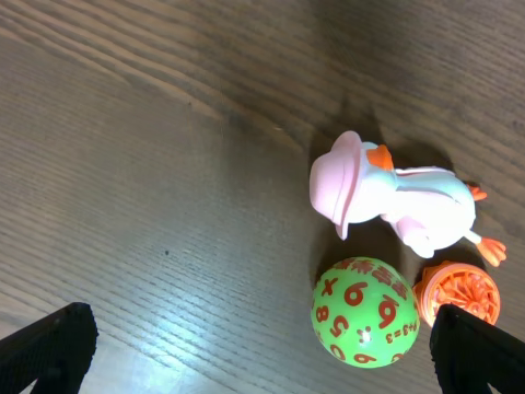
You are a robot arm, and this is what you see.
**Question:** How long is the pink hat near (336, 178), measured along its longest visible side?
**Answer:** About 5.5 centimeters.

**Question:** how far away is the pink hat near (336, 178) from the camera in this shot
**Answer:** About 21.7 centimeters.

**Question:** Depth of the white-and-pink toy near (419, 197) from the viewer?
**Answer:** About 21.7 centimeters.

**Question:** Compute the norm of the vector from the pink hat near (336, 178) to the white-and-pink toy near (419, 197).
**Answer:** About 5.2 centimeters.

